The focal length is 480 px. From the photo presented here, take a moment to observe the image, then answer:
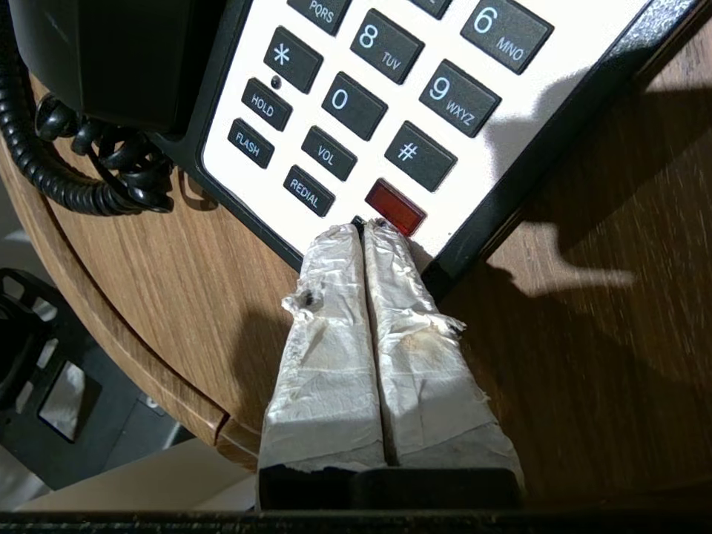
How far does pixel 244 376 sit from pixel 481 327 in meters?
0.107

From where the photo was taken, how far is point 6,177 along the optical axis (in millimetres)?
233

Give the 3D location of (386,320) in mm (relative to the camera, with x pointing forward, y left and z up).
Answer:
(94, -6, -11)

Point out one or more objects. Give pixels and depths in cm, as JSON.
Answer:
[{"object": "red button", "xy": [394, 206], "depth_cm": 12.3}]

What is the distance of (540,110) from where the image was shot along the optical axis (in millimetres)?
100

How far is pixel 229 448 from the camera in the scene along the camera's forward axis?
8.38 inches

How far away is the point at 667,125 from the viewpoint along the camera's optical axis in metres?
0.122

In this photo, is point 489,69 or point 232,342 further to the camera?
point 232,342

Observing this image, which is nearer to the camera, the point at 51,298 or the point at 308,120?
the point at 308,120

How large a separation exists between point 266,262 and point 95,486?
0.478 ft

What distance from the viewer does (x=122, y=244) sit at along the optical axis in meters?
0.217

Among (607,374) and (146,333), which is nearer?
(607,374)

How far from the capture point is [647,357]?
5.54 inches

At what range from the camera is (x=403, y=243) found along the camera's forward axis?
0.387 feet

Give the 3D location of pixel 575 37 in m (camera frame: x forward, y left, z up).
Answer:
(0.092, -0.041, 0.043)

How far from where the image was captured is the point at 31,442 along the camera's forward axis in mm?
440

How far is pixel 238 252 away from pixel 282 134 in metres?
0.073

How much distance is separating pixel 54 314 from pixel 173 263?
1.148 ft
